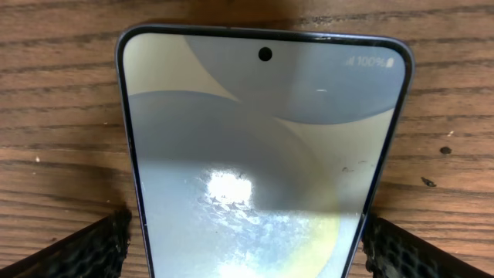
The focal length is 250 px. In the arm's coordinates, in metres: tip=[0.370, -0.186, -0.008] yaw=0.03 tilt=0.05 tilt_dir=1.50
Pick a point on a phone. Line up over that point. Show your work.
Phone: at (263, 107)
Spot straight below the gripper: (245, 228)
Error right in the picture: about 0.005 m
Error up in the picture: about 0.050 m
Picture right, in the arm's axes = (cos(yaw), sin(yaw)) = (cos(0.03), sin(0.03)) = (1.000, 0.030)
Picture up, in the arm's axes = (-sin(yaw), cos(yaw)) = (-0.030, 1.000)
Move = error right * picture right + error up * picture up = 0.005 * (1.000, 0.030) + 0.050 * (-0.030, 1.000) = (0.004, 0.050) m
New position = tip + move = (0.370, -0.186) + (0.004, 0.050) = (0.374, -0.136) m
Length of the move = sqrt(0.004^2 + 0.050^2) = 0.050 m
Lined up to begin with (within 0.02 m)? 0.050 >= 0.02, so no
